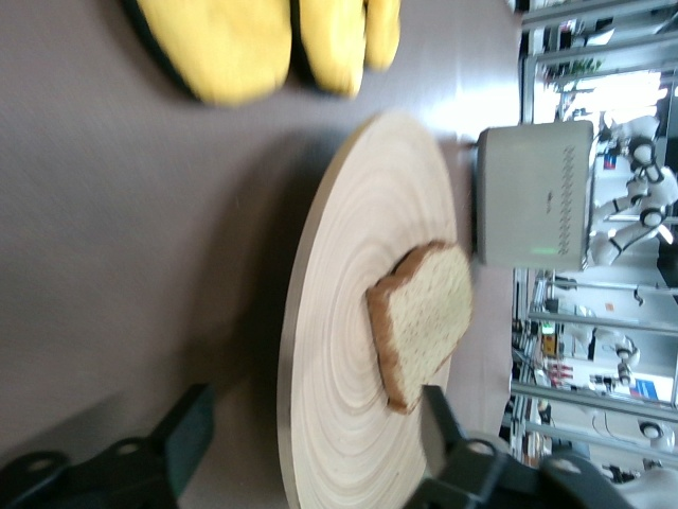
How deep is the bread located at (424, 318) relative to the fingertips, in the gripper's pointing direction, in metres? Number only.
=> 0.192
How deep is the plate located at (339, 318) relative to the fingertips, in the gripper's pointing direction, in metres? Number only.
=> 0.114
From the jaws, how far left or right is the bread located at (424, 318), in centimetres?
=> right by 8.1
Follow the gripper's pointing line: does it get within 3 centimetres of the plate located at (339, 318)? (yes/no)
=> yes
